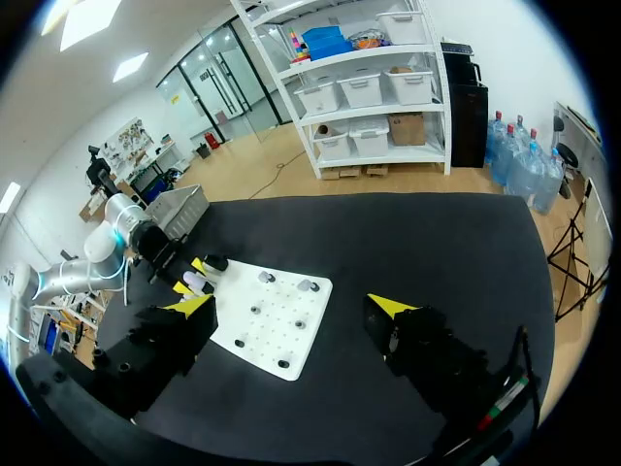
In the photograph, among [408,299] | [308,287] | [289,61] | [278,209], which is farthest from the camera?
[289,61]

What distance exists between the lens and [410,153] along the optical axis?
1350 mm

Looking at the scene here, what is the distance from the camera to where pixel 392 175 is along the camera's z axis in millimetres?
1506

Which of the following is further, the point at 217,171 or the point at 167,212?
the point at 217,171

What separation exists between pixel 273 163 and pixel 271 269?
89.23 inches

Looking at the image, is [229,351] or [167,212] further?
[167,212]

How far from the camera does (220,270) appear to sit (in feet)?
1.24

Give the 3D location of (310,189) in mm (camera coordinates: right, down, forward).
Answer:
(114, -324, 1793)

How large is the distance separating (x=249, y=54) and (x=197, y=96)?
5.224ft

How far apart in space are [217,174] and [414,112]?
2771 mm

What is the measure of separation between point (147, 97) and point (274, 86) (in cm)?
309.5

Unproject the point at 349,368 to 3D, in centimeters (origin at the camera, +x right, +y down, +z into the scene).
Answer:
(6.3, 17.4, 20.2)

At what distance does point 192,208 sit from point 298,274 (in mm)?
416

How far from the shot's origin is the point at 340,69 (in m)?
1.35

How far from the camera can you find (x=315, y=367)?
0.22 metres

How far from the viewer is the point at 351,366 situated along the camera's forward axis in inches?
7.97

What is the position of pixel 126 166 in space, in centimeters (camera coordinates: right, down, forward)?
(-346.9, -121.6, 294.0)

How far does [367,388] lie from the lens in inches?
6.88

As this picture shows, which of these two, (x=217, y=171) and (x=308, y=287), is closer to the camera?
(x=308, y=287)

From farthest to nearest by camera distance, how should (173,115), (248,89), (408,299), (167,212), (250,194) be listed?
1. (173,115)
2. (248,89)
3. (250,194)
4. (167,212)
5. (408,299)

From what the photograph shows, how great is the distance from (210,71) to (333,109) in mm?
3358

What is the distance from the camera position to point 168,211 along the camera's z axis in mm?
750

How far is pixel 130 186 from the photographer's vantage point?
2.73 metres
